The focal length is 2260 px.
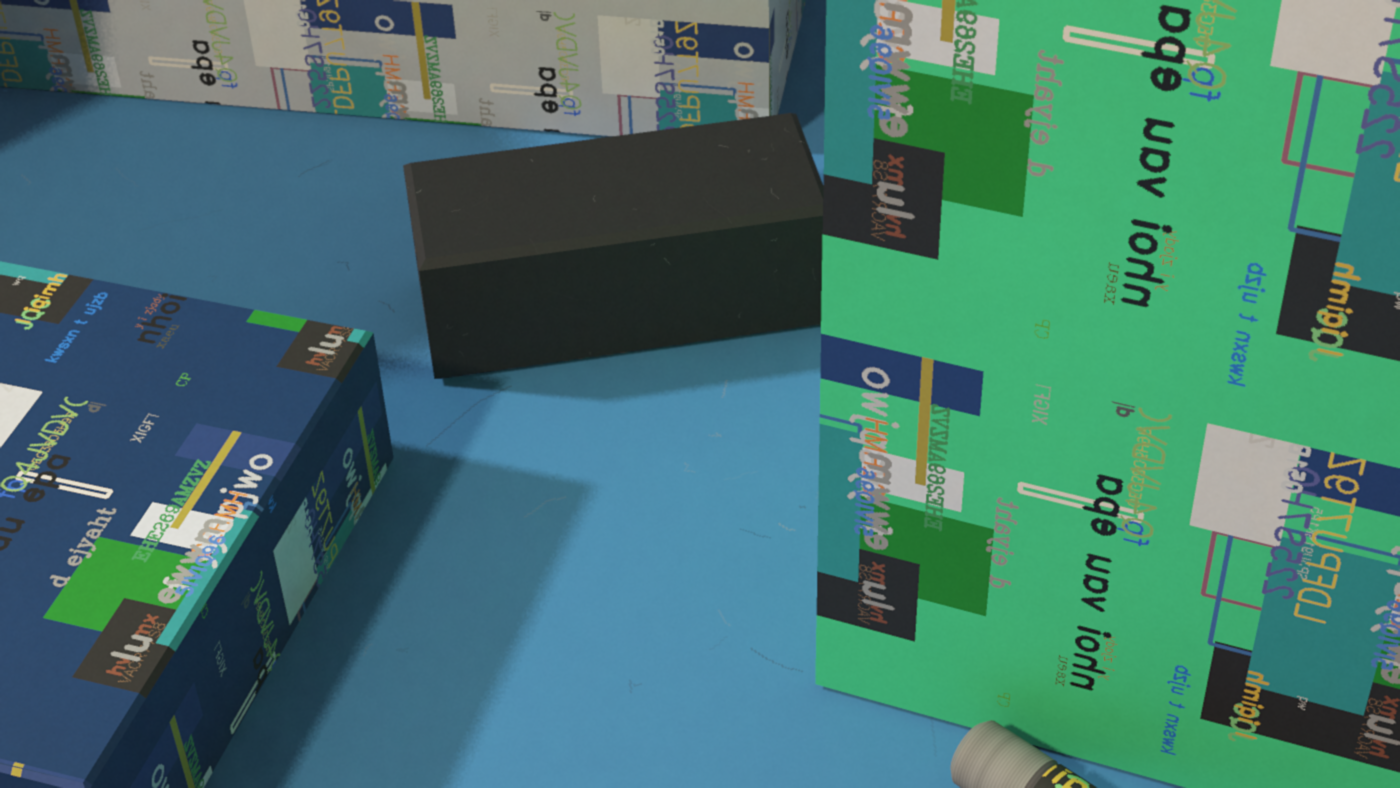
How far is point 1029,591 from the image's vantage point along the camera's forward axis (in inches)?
11.23

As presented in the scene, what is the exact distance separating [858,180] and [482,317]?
0.115m

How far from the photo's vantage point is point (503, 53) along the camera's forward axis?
0.400 metres

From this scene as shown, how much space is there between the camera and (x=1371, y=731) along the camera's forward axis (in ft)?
0.915

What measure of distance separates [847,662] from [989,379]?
0.059 metres

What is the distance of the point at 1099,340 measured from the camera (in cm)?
25.4

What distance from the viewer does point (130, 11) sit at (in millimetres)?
408

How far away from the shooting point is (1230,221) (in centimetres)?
23.7

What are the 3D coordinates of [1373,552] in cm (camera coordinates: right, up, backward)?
(7.7, -1.8, -26.0)

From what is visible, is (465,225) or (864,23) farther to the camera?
(465,225)

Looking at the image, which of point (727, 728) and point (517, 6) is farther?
point (517, 6)

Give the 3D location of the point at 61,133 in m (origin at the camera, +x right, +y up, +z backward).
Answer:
(-0.117, 0.048, -0.414)

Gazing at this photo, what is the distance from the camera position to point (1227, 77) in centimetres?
22.6

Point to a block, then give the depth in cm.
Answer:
(617,244), 34.9 cm

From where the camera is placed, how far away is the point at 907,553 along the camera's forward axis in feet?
0.948

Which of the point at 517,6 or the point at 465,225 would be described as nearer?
the point at 465,225

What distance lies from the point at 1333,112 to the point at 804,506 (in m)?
0.132

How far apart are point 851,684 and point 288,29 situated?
0.170 m
